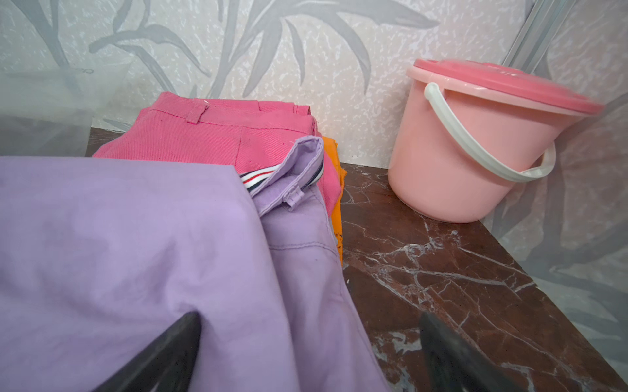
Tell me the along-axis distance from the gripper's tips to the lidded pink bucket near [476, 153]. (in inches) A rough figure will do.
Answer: 7 in
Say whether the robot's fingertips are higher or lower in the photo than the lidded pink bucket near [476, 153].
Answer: Lower
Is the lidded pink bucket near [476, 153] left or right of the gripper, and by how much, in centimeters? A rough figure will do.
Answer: Right by 19 cm
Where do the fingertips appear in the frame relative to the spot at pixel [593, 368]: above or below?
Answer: Above
